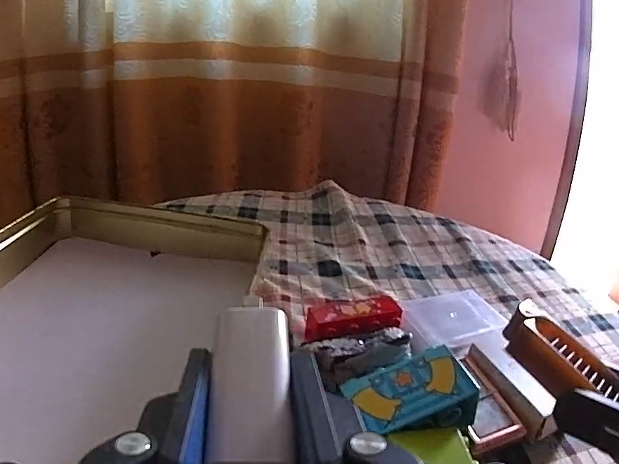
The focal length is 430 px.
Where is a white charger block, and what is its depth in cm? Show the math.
Location: (249, 392)
Edges: (209, 404), (291, 406)
Size in pixels = √((291 - 209)² + (406 - 404)²) = 82 px
Real size ≈ 1.9 cm
Distance = focal length · real size / size in pixels = 430 · 1.9 / 82 = 10.0 cm
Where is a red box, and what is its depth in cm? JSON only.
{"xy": [354, 319], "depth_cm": 26.3}
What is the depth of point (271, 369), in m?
0.104
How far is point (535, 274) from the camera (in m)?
0.361
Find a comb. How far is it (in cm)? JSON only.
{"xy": [565, 357], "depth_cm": 12.9}
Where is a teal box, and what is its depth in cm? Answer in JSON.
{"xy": [410, 396], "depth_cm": 19.0}
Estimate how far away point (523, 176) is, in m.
0.912
